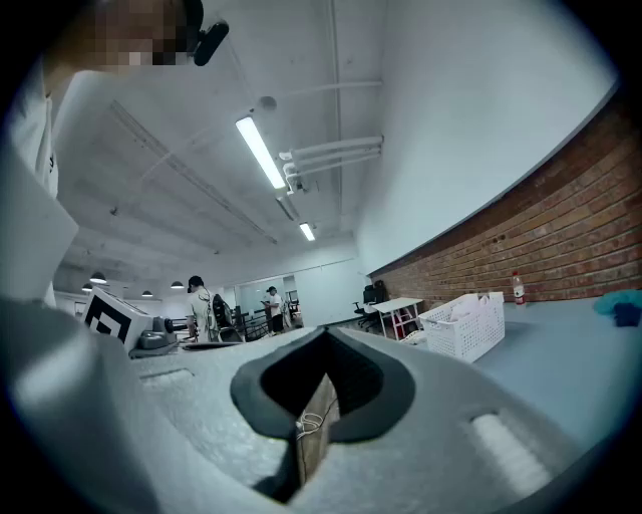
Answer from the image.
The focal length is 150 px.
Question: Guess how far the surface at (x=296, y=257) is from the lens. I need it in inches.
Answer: 196.3 inches.

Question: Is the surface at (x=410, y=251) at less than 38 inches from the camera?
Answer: No.

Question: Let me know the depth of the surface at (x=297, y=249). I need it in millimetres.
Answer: 5092 millimetres.

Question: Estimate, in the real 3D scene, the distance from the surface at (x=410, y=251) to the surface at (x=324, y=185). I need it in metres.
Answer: 2.040 metres.

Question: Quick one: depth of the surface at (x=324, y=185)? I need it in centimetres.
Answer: 286.8 centimetres.

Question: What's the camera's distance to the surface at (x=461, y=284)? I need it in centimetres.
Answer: 108.7 centimetres.

